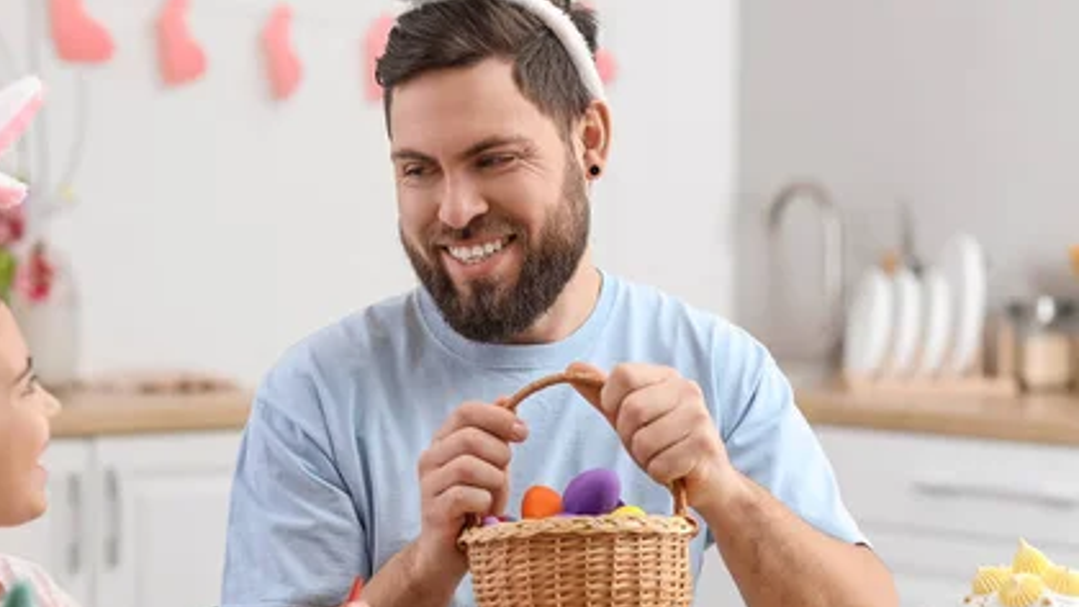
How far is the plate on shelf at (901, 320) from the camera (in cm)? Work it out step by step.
Opposite edges: (907, 267), (899, 375)
Physical size ≈ 15.8 cm
Apparent size = √((907 - 899)² + (375 - 267)²) = 108 px
Focal length ≈ 3700 px
Distance = focal length · physical size / apparent size = 3700 · 15.8 / 108 = 541.3 cm
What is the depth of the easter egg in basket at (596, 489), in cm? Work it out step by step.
Opposite edges: (562, 493), (620, 493)
Physical size ≈ 4.3 cm
Apparent size = 620 - 562 = 58 px
Distance = focal length · physical size / apparent size = 3700 · 4.3 / 58 = 274.3 cm
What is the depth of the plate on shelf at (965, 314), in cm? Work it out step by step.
Opposite edges: (964, 233), (966, 374)
Physical size ≈ 20.5 cm
Apparent size = √((966 - 964)² + (374 - 233)²) = 141 px
Distance = focal length · physical size / apparent size = 3700 · 20.5 / 141 = 537.9 cm
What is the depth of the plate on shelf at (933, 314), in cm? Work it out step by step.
Opposite edges: (938, 266), (930, 376)
Physical size ≈ 15.9 cm
Apparent size = √((938 - 930)² + (376 - 266)²) = 110 px
Distance = focal length · physical size / apparent size = 3700 · 15.9 / 110 = 534.8 cm
